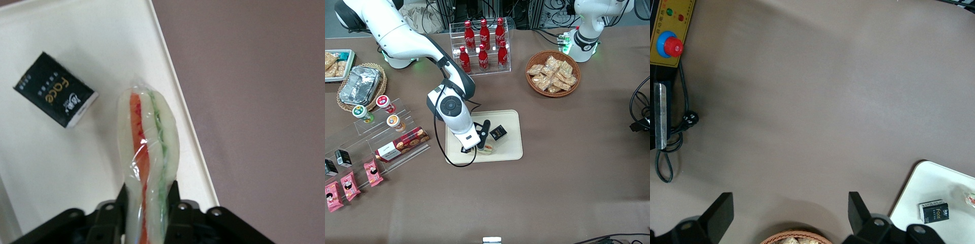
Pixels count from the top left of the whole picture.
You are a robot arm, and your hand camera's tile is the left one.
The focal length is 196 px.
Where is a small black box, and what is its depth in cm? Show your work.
Position in the image: (55, 97)
Opposite edges: (28, 69), (83, 111)
Apparent size = √((83 − 28)² + (111 − 69)²) = 69 px
Actual size ≈ 7.3 cm
Depth = focal length × actual size / apparent size = 196 × 7.3 / 69 = 20.7 cm
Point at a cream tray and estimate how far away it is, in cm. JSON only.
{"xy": [41, 163], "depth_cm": 24.4}
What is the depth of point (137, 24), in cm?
24.5
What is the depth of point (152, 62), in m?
0.25
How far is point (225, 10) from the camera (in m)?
0.25
